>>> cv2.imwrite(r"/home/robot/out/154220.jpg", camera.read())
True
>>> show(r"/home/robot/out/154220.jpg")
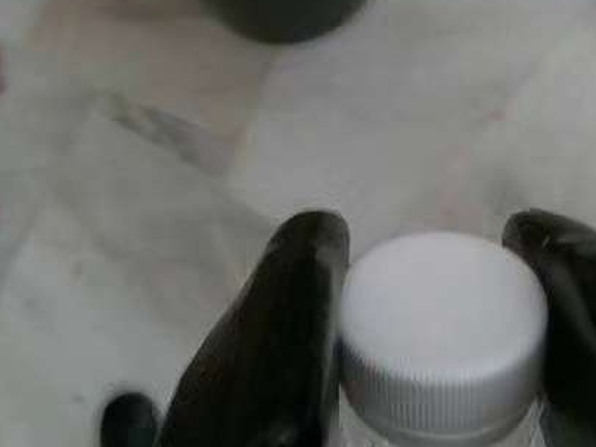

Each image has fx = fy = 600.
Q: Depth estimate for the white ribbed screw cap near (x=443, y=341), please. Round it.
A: roughly 7 cm
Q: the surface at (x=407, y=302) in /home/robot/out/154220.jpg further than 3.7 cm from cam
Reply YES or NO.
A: YES
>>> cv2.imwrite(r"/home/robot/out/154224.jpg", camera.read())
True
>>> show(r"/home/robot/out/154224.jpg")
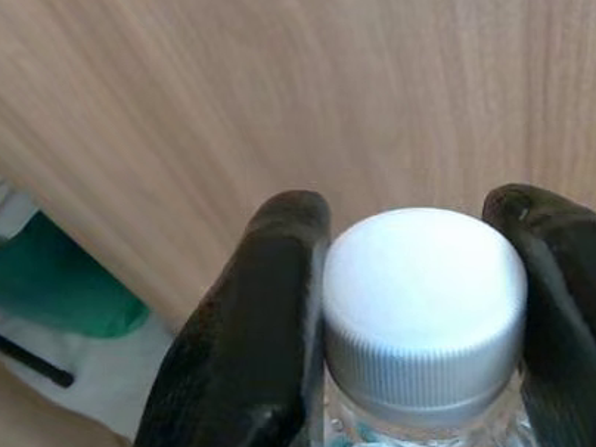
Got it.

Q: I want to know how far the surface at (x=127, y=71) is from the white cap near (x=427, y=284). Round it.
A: roughly 30 cm
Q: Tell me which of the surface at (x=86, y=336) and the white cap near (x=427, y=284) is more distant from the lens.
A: the surface at (x=86, y=336)
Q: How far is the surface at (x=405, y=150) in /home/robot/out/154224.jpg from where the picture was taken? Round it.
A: roughly 29 cm
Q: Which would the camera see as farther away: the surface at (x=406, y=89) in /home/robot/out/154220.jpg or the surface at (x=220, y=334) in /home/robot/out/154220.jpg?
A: the surface at (x=406, y=89) in /home/robot/out/154220.jpg
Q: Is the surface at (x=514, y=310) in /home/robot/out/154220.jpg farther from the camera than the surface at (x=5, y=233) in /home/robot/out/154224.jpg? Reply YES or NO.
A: NO
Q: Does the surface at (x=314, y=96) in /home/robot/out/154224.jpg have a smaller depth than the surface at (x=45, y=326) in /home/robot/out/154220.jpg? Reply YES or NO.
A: YES
